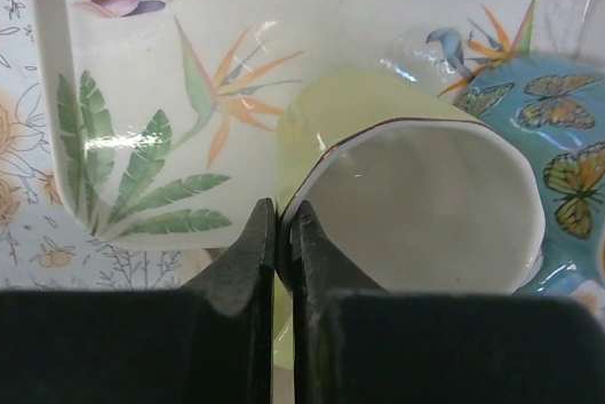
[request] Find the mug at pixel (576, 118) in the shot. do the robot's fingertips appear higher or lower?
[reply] lower
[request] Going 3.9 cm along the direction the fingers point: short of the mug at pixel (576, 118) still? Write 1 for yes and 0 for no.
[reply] 1
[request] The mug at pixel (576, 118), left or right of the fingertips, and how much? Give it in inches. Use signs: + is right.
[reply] +4.9
